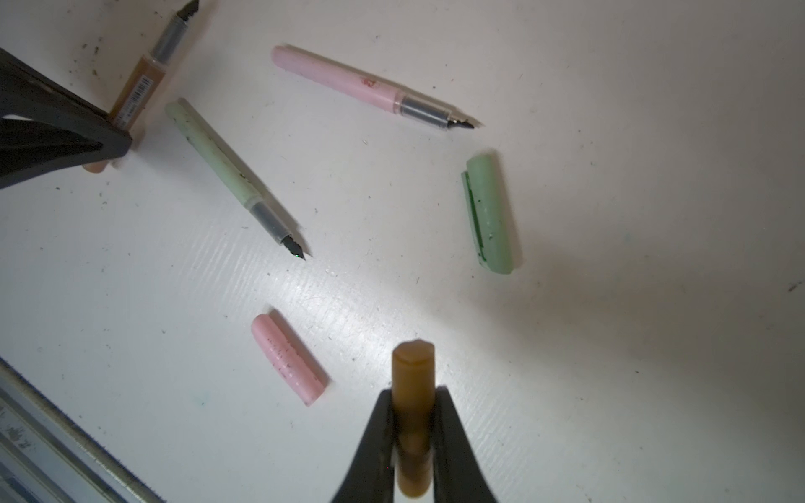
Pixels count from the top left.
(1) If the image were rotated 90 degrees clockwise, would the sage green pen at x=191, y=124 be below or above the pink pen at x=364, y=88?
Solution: Above
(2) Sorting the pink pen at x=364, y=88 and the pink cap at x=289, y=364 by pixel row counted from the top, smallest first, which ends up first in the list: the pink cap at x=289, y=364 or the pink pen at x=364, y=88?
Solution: The pink pen
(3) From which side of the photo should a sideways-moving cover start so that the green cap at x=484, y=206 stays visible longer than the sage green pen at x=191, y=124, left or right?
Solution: Left
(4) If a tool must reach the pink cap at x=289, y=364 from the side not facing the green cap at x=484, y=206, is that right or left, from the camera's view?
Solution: Left
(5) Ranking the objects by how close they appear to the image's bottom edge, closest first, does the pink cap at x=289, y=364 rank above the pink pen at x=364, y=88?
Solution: Yes
